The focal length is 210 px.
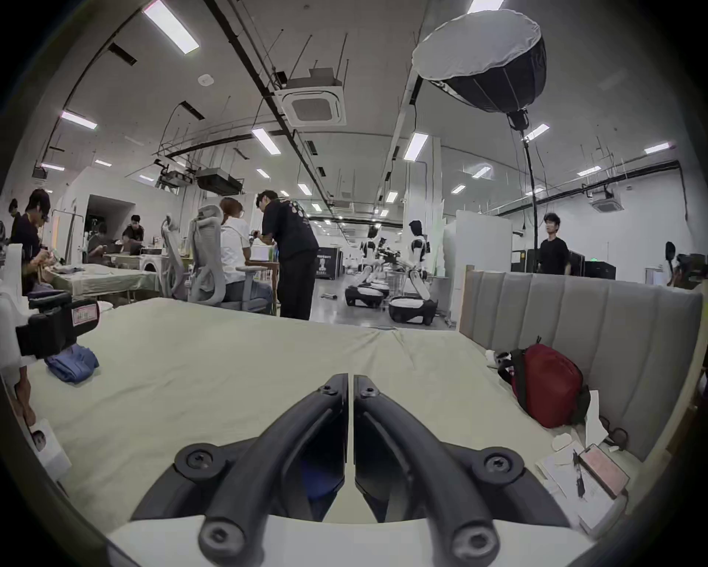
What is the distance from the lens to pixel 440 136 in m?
5.08

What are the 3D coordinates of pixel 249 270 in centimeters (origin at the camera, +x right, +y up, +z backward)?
(-69.7, 8.6, -129.3)

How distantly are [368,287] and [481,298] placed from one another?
10.486ft

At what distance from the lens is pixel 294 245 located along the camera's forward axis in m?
1.61

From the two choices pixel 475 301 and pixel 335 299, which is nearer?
pixel 475 301

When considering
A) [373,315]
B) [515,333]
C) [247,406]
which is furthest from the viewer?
[373,315]

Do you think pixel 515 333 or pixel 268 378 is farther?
pixel 515 333

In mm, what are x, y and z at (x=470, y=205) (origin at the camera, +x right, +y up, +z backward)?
(4006, 2677, -6204)

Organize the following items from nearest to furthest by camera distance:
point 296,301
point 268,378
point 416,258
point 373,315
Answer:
point 268,378
point 296,301
point 416,258
point 373,315

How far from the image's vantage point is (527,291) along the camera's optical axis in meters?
0.58

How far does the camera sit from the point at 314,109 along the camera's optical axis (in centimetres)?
258.8

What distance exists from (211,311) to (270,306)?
65.2cm

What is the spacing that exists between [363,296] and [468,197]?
5.40 metres

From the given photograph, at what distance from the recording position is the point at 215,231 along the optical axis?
1088 mm

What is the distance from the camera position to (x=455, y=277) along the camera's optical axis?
2.96 m

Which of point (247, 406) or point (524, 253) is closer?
point (247, 406)

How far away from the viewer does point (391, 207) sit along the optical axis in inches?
288.54

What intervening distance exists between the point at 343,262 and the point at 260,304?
20.921 ft

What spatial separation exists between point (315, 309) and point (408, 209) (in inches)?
162.82

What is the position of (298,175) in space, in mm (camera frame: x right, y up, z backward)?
(-1990, 3862, -6714)

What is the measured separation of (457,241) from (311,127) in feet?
18.36

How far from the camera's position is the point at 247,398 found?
0.39 metres

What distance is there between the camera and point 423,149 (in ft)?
18.05
